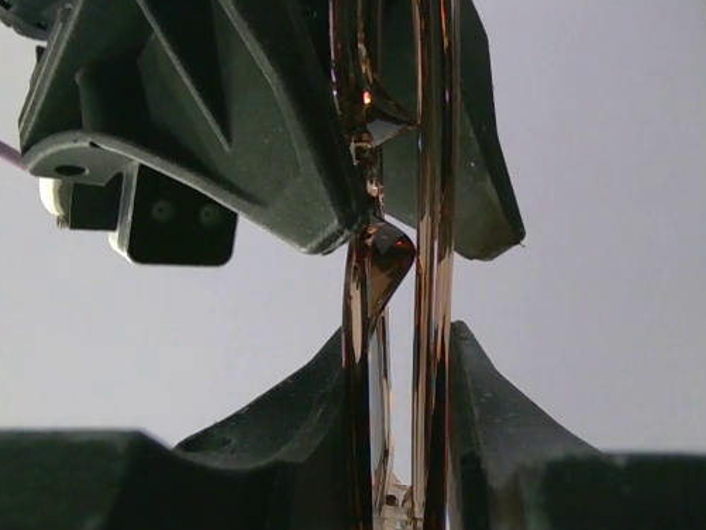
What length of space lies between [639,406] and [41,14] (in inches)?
25.64

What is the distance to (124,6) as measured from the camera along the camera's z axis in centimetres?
14.5

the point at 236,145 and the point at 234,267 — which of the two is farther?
the point at 234,267

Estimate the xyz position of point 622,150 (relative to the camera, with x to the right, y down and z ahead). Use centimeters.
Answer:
(34.6, -14.8, 74.2)

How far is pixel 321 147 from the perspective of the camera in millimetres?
104

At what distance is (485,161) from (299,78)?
0.045 meters

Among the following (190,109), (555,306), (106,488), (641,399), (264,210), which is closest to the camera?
(106,488)

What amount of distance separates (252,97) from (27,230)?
0.842 metres

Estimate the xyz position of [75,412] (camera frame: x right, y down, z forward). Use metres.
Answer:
(-0.325, 0.175, 0.773)

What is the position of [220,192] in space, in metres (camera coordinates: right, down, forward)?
(-0.026, -0.015, 0.128)

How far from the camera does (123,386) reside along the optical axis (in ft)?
2.530

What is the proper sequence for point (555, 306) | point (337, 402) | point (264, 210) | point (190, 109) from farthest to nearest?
point (555, 306), point (190, 109), point (264, 210), point (337, 402)

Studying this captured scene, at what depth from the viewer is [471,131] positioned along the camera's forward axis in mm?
132

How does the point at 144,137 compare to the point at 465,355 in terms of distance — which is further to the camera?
the point at 144,137

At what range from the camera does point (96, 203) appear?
0.232 meters

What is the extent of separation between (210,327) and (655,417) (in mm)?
533

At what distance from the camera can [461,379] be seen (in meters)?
0.101

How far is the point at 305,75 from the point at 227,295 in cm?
69.1

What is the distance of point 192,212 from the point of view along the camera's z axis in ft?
0.786

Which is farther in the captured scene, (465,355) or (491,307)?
(491,307)

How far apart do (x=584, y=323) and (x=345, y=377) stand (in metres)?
0.648

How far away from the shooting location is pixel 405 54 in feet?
0.490

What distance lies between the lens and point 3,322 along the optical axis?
0.827 metres
